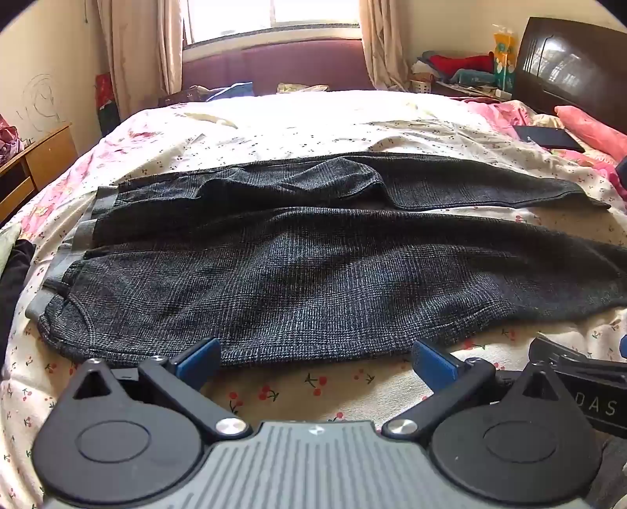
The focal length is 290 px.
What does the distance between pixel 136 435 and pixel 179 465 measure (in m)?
0.01

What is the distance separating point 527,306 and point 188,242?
34.2 centimetres

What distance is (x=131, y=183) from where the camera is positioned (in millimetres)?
408

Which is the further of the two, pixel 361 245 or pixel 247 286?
pixel 361 245

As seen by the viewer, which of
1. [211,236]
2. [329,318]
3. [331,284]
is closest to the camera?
[329,318]

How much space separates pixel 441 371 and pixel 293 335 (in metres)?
0.12

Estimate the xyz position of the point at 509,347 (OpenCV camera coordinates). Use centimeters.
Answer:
(15.2, 5.9, 18.6)

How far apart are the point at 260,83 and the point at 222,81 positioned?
28.5 cm

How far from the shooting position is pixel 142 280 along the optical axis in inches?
10.01

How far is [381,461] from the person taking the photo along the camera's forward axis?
5.0 cm

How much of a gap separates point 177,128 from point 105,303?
709 mm

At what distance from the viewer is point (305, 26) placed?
1615 millimetres

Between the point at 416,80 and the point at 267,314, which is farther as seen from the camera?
the point at 416,80

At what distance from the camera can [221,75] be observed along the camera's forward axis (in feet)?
5.62

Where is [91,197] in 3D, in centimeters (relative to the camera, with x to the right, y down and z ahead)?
(-40.8, -13.4, 40.5)

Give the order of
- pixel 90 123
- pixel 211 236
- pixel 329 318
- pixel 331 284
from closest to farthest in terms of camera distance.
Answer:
pixel 329 318 < pixel 331 284 < pixel 211 236 < pixel 90 123

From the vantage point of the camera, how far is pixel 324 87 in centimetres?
168.3

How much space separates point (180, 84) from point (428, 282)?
228.8cm

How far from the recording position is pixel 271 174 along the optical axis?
430 mm

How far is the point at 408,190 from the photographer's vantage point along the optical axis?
37.9 cm

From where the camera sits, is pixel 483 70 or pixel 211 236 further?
pixel 483 70

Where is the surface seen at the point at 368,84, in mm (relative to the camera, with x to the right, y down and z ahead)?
(387, -1346, 1764)

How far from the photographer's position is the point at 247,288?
24.1cm
